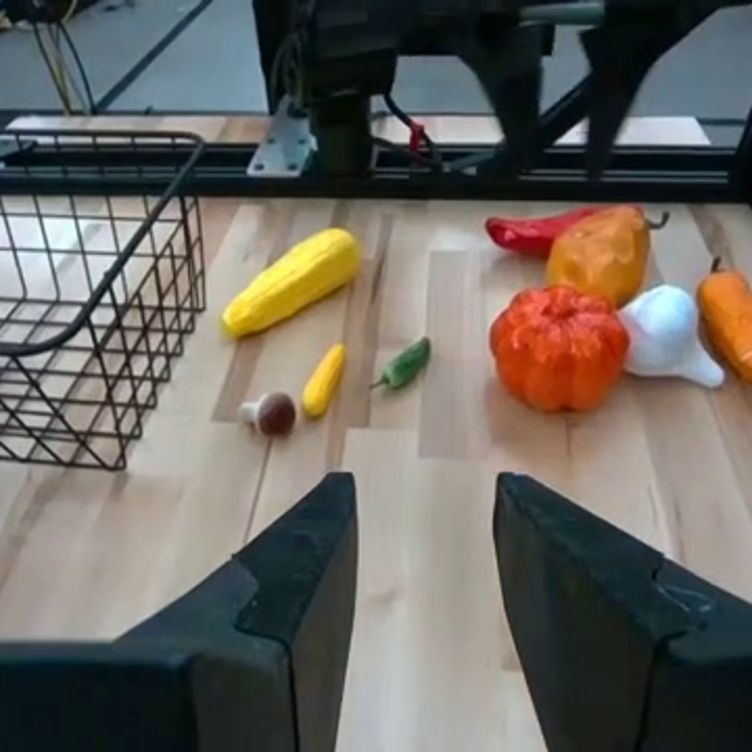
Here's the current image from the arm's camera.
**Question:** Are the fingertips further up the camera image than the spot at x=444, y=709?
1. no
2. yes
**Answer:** 2

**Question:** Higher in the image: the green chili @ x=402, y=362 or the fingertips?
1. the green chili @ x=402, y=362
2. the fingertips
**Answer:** 1

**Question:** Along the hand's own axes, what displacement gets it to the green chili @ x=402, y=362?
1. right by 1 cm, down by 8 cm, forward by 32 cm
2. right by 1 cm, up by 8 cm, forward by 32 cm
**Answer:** 1

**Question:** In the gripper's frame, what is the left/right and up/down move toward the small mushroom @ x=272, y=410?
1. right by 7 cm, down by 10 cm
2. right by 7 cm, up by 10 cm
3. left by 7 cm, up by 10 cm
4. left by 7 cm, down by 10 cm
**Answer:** 4

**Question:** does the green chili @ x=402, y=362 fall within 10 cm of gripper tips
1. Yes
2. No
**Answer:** 2

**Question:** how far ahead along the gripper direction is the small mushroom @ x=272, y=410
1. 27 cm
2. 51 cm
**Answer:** 1

